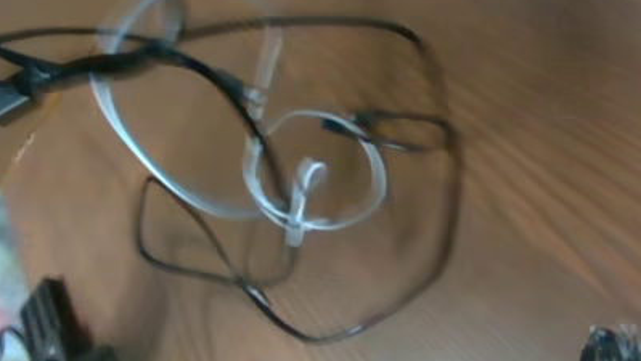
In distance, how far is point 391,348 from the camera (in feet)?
1.20

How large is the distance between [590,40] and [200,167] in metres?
0.41

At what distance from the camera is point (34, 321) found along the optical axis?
0.64 m

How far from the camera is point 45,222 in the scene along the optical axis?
770 mm

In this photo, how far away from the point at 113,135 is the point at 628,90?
2.101ft

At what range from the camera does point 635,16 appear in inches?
13.90

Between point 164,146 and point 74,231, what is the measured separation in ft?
0.61

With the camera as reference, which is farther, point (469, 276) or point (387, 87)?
point (387, 87)

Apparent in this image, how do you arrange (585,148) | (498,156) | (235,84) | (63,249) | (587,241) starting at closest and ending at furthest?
(587,241)
(585,148)
(498,156)
(235,84)
(63,249)

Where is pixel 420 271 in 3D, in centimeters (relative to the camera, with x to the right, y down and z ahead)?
(7.3, 6.7, 37.7)

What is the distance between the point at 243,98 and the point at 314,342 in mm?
297

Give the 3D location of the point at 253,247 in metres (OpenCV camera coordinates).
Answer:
(-0.063, 0.064, 0.491)

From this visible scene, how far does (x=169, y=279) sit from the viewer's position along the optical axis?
546 millimetres

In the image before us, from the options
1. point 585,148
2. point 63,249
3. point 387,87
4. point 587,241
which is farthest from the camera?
point 63,249

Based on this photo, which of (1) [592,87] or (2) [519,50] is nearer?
(1) [592,87]

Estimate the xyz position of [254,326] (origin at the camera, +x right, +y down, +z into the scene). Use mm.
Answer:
(-57, 128, 453)

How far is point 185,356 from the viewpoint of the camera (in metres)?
0.49

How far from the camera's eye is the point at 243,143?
561 millimetres

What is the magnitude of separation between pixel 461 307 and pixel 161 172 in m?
0.42

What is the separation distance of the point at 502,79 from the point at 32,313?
1.984 feet

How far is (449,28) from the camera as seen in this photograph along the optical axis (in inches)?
17.70

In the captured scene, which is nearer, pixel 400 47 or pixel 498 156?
pixel 498 156

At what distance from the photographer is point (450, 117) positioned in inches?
16.27
